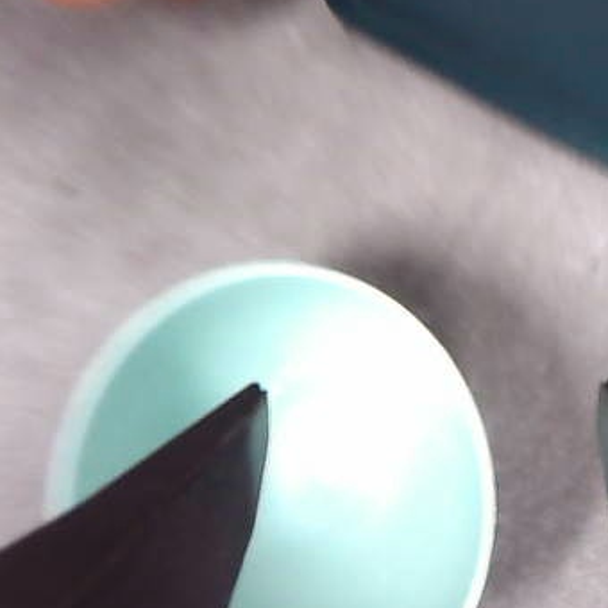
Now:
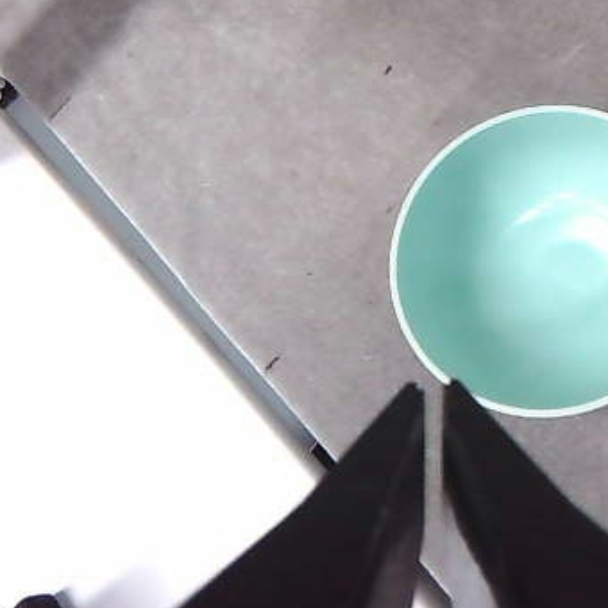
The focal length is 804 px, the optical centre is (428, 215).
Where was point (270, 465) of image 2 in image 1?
out of view
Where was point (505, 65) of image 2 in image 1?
[218, 169]
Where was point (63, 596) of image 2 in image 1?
out of view
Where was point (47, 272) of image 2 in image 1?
out of view
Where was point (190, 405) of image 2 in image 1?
out of view
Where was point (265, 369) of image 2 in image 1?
out of view
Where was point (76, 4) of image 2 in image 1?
out of view
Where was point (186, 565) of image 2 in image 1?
out of view
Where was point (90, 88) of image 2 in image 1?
out of view
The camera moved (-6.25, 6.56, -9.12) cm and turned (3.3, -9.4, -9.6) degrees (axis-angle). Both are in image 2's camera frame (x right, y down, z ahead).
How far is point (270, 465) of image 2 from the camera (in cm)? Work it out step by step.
Match in image 1: out of view, so can't triangulate
Estimated depth ≈ 36.6 cm
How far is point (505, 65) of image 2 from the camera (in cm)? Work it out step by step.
Match in image 1: (218, 169)
Lens distortion: small
Corrected for the turn = (218, 169) rotated by (-3.3, 9.4, 9.6) degrees = (360, 193)
Shift in x = 360 - 505 = -145 px
Pixels from centre = 360 - 428 = -68 px
Depth = (focal length * move right - pixels from centre * move ahead) / shift = (804 * (-6.25) - (-68) * (-9.12)) / (-145) = (-5025 - 620.16) / (-145) = -5645.16 / (-145) = 38.9 cm
